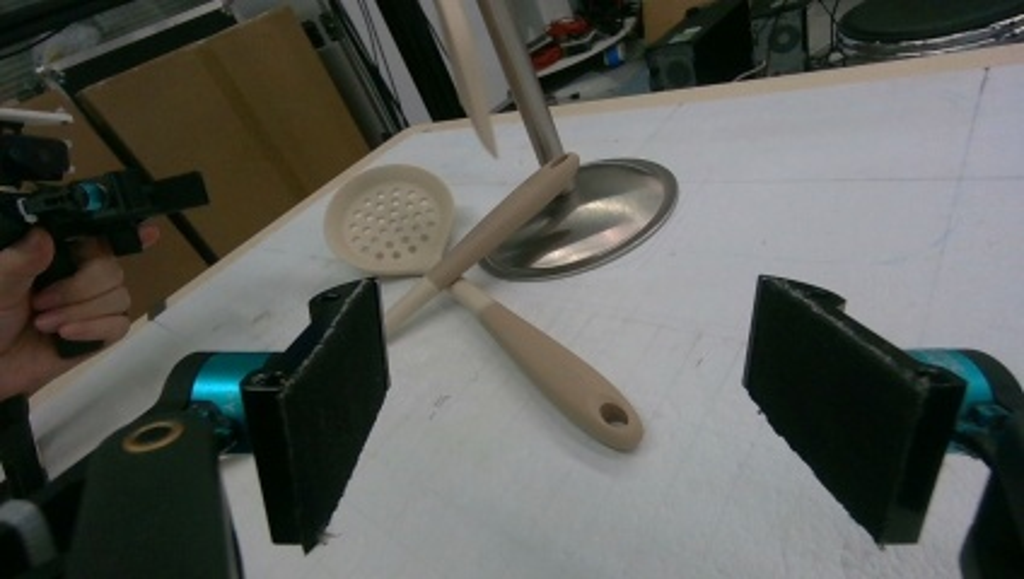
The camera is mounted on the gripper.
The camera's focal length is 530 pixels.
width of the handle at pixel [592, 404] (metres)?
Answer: Around 0.021m
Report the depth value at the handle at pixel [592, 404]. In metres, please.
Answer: Around 0.209m
